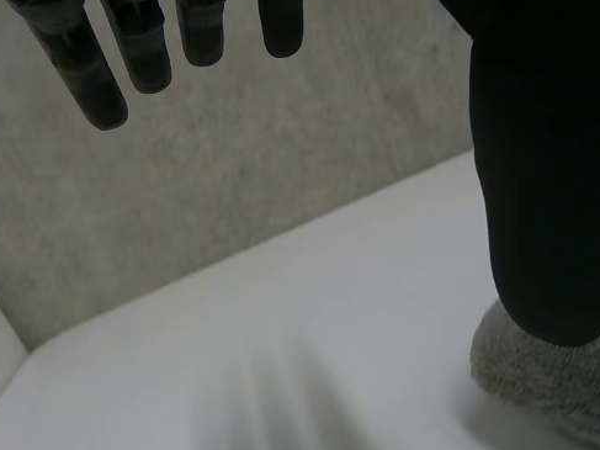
Prompt: Give the depth of the spot at pixel 115,380 relative to the camera.
Response: The z-distance from the camera to the spot at pixel 115,380 is 43.6 centimeters.

Prompt: Give the depth of the spot at pixel 360,354 relative to the camera.
Response: The z-distance from the camera to the spot at pixel 360,354 is 32.6 centimeters.

Prompt: Give the depth of the spot at pixel 0,81 relative to the camera.
Response: The z-distance from the camera to the spot at pixel 0,81 is 56.5 centimeters.

Prompt: Give the depth of the spot at pixel 313,20 relative to the camera.
Response: The z-distance from the camera to the spot at pixel 313,20 is 62.0 centimeters.

Prompt: Give the depth of the spot at pixel 211,96 relative to the camera.
Response: The z-distance from the camera to the spot at pixel 211,96 is 61.5 centimeters.

Prompt: Give the depth of the spot at pixel 414,400 relative to the camera.
Response: The z-distance from the camera to the spot at pixel 414,400 is 26.4 centimeters.

Prompt: Let me check the distance from the spot at pixel 414,400 to the spot at pixel 115,380.
Response: The direct distance between the spot at pixel 414,400 and the spot at pixel 115,380 works out to 29.2 centimeters.

